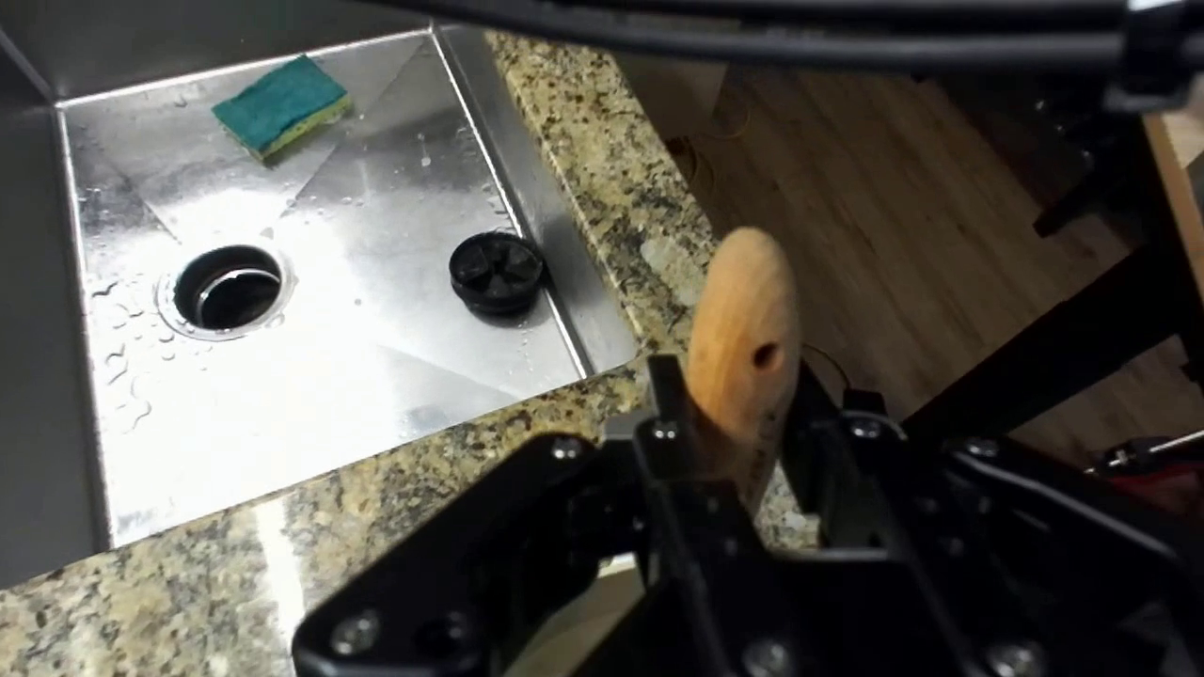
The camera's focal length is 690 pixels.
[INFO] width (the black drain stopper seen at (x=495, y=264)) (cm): 8.3
